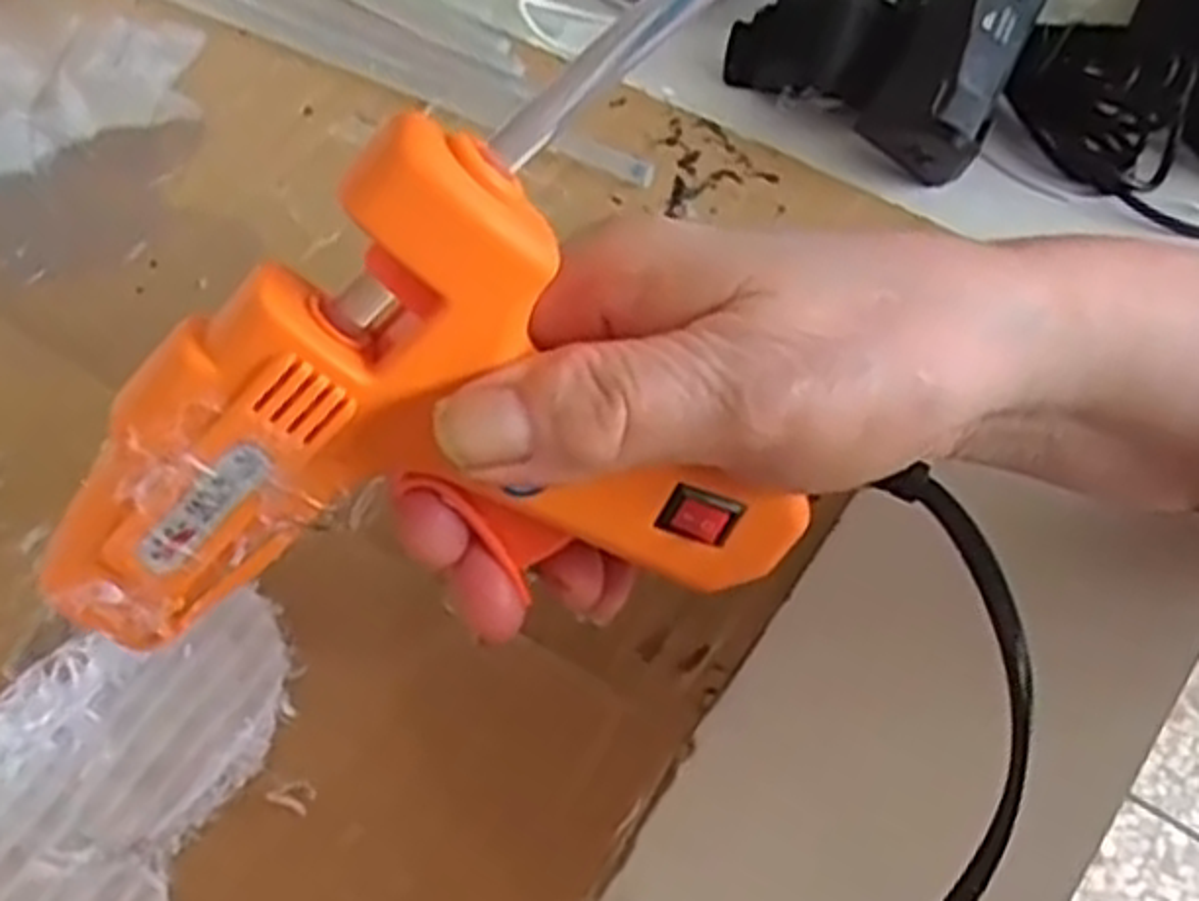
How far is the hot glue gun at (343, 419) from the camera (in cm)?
22.6
